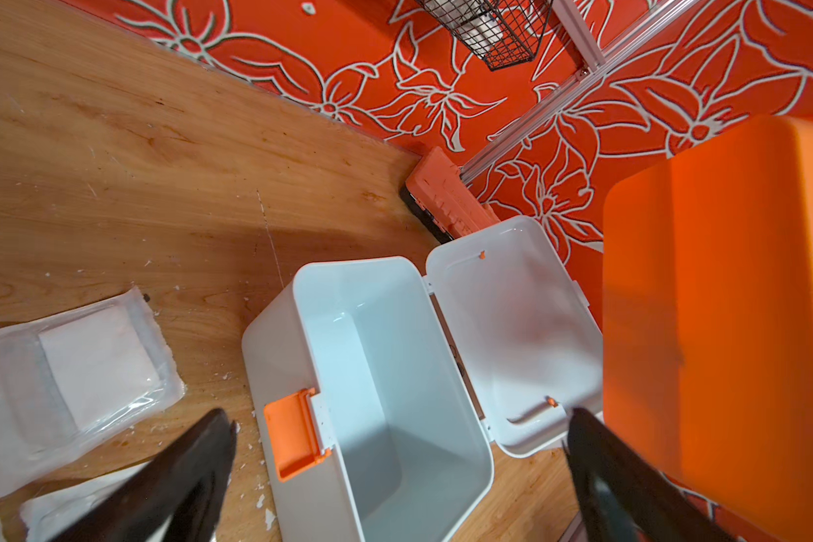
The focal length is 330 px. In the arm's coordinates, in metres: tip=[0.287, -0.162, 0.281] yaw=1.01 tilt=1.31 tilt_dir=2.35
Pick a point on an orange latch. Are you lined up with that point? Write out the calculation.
Orange latch: at (299, 452)
Spot straight below the gripper: (166, 511)
Gap right in the picture ≈ 0.047 m
Gap up in the picture ≈ 0.025 m
Picture right, in the arm's axes = (cos(yaw), sin(yaw)) = (cos(1.01), sin(1.01)) = (0.532, 0.847)
Picture up, in the arm's axes = (-sin(yaw), cos(yaw)) = (-0.847, 0.532)
Move = gap right × picture right + gap up × picture up = 0.047 × (0.532, 0.847) + 0.025 × (-0.847, 0.532) = (0.004, 0.053) m
Goal = tip + move = (0.287, -0.162) + (0.004, 0.053) = (0.291, -0.109) m
Length of the move = √(0.004² + 0.053²) = 0.053 m
Lined up (within 0.02 m)? 0.053 ≥ 0.02, so no
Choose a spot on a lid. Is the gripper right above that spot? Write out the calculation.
Lid: at (512, 303)
Spot straight below the gripper: (166, 511)
Gap right in the picture ≈ 0.251 m
Gap up in the picture ≈ 0.187 m
Picture right, in the arm's axes = (cos(yaw), sin(yaw)) = (cos(1.01), sin(1.01)) = (0.532, 0.847)
Picture up, in the arm's axes = (-sin(yaw), cos(yaw)) = (-0.847, 0.532)
Move = gap right × picture right + gap up × picture up = 0.251 × (0.532, 0.847) + 0.187 × (-0.847, 0.532) = (-0.025, 0.312) m
Goal = tip + move = (0.287, -0.162) + (-0.025, 0.312) = (0.262, 0.150) m
Length of the move = √((-0.025)² + 0.312²) = 0.313 m
Lined up (within 0.02 m)? 0.313 ≥ 0.02, so no
